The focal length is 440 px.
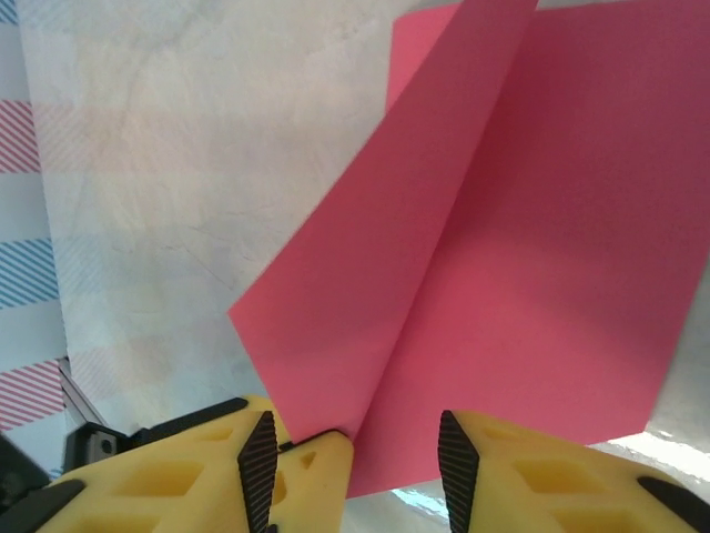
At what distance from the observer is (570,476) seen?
0.219 feet

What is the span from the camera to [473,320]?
0.14m

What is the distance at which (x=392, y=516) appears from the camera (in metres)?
0.18

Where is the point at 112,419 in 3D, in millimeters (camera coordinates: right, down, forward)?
(-255, 162, 464)

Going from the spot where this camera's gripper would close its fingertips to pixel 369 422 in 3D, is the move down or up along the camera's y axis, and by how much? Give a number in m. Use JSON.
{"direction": "down", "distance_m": 0.024}

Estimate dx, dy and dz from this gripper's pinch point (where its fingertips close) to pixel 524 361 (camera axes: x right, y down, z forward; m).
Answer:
(0.049, -0.008, 0.033)

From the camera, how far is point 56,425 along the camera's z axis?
62.7 centimetres

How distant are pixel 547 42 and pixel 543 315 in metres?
0.07

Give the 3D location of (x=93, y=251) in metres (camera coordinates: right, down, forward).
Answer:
(-0.244, -0.016, 0.413)

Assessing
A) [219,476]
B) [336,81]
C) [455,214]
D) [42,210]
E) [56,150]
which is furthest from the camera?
[42,210]

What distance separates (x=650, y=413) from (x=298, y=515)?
100 millimetres

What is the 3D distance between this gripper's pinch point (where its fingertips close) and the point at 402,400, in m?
0.07

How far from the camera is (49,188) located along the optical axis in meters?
0.50

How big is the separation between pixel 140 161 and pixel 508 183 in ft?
0.88

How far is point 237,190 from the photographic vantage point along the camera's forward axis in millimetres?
220

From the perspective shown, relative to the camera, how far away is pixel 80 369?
0.53 metres

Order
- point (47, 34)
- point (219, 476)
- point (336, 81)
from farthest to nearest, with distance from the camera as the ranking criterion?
point (47, 34)
point (336, 81)
point (219, 476)

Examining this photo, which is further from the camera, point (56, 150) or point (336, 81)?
point (56, 150)

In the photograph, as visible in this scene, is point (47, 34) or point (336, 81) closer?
point (336, 81)

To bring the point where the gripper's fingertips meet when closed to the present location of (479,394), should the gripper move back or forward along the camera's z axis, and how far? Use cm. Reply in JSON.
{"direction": "forward", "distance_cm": 4.5}

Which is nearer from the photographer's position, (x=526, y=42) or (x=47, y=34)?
(x=526, y=42)

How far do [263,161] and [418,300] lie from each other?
10.2cm

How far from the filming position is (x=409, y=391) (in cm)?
15.5

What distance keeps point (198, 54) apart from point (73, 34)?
8.42 inches

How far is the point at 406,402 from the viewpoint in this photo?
0.514ft

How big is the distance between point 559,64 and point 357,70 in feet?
0.23

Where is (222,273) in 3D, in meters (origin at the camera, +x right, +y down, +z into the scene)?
(-0.071, 0.003, 0.245)
